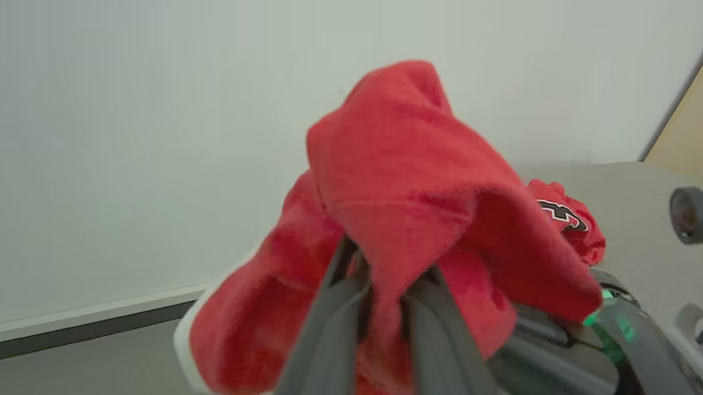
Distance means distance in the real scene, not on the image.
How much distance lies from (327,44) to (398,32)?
13.3 cm

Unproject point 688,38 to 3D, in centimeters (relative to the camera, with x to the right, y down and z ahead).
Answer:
(109.1, -51.9, 115.0)

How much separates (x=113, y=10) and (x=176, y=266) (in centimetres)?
39.7

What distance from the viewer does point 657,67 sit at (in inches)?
45.15

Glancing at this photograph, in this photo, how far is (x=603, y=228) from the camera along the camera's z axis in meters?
0.626

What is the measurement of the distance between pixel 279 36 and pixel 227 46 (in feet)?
0.244

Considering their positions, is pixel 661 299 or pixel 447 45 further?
pixel 447 45

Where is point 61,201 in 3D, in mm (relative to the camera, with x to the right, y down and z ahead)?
(-385, 5, 518)

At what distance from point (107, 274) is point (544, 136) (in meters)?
1.035

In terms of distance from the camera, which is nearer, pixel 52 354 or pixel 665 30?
pixel 52 354

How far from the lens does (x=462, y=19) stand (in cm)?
68.9

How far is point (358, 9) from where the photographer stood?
586 mm

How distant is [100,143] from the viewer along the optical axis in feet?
1.657

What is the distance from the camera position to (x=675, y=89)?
4.286 feet

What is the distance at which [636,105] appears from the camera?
1.209 metres

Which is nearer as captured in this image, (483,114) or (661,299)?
(661,299)

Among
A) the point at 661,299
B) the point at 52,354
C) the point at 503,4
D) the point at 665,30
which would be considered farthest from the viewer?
the point at 665,30

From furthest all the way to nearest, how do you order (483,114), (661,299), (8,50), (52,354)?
(483,114), (52,354), (661,299), (8,50)

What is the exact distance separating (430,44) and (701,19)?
3.691 ft

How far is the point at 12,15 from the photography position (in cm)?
39.9

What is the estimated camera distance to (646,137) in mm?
1392

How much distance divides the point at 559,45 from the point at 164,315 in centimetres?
100.6

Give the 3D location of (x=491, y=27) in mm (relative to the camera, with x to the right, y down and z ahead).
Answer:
(273, -335, 732)
